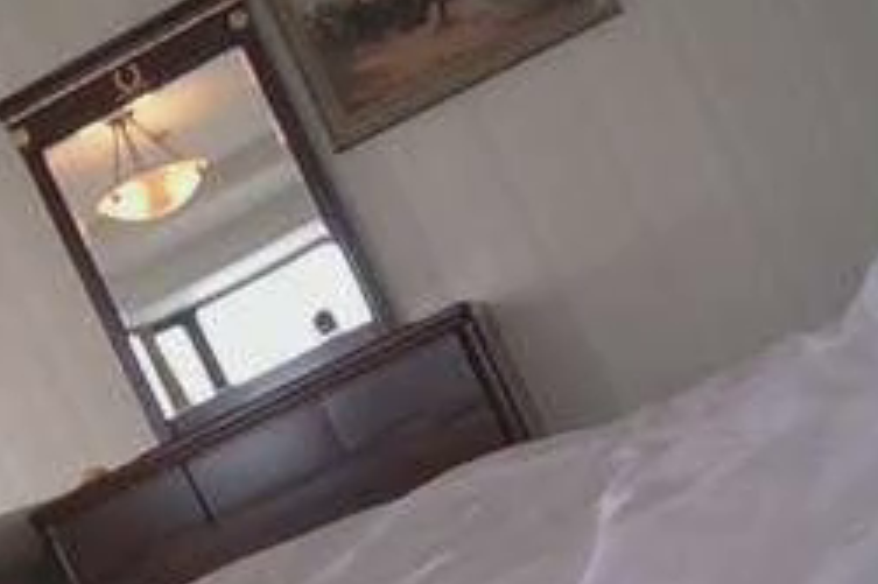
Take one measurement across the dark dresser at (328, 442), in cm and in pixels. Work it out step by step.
Physical span ≈ 114.1 cm
Edges: (62, 565), (500, 364)
Apparent span = sqrt((500 - 62)^2 + (565 - 364)^2) = 482 px
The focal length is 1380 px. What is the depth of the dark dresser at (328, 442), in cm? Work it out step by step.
Distance from the camera = focal length * physical span / apparent span = 1380 * 114.1 / 482 = 326.7 cm
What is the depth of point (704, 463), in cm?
74.2
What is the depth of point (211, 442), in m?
3.162
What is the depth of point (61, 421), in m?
3.675
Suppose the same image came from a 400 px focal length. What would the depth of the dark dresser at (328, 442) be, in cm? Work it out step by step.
Distance from the camera = focal length * physical span / apparent span = 400 * 114.1 / 482 = 94.7 cm
